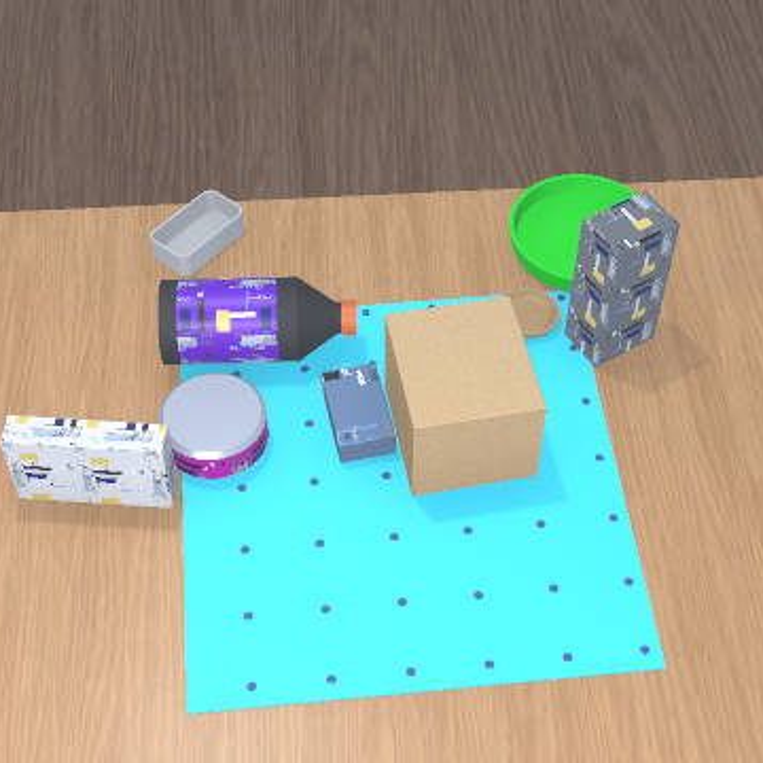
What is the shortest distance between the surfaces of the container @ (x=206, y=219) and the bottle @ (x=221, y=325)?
5 centimetres
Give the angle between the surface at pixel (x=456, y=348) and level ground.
0 degrees
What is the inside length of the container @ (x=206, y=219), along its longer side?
8 centimetres
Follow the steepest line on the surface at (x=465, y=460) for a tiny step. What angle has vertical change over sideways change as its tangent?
90 degrees
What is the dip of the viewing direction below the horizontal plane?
52 degrees
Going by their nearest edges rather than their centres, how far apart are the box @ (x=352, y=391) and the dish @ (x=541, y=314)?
12 centimetres
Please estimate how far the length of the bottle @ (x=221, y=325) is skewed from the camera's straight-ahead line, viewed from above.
88 degrees
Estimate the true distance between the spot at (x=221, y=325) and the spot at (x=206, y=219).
19 centimetres
